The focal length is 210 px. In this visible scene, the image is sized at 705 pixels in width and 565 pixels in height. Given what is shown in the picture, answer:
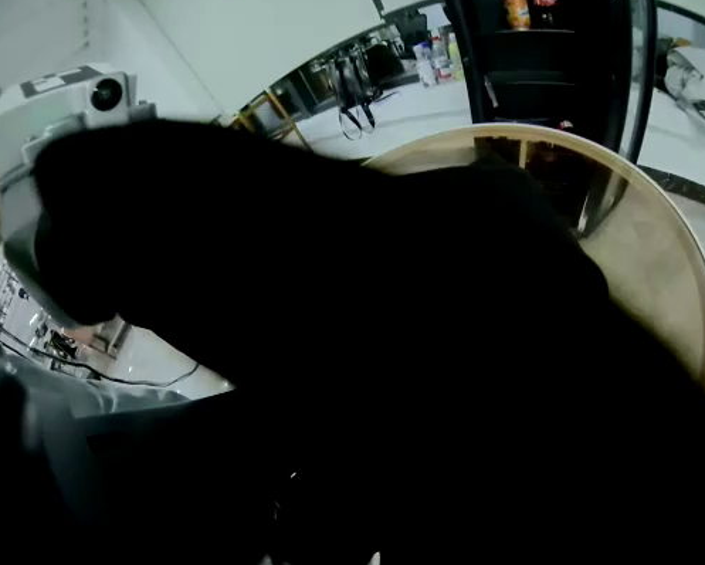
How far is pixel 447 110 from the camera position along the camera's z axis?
75.2 cm

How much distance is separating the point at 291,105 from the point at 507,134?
68.01 inches

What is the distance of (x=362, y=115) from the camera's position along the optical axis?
37.96 inches

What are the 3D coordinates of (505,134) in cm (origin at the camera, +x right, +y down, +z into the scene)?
(29.1, -27.7, 30.0)

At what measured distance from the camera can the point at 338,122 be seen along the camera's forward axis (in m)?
1.151

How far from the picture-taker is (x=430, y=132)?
883 millimetres

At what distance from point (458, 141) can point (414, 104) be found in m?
0.716

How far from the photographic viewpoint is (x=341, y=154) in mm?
1276

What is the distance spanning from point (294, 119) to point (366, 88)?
0.880m

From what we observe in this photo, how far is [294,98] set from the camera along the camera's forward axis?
1.278m

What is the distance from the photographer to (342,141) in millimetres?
1181

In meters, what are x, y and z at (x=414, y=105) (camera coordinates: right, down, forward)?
(0.298, -0.838, 0.813)

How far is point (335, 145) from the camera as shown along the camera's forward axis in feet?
4.048

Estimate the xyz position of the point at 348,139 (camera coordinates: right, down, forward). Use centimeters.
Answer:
(-2.7, -87.1, 115.4)

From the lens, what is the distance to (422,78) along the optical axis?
2.449 feet

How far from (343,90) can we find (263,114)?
1099 millimetres
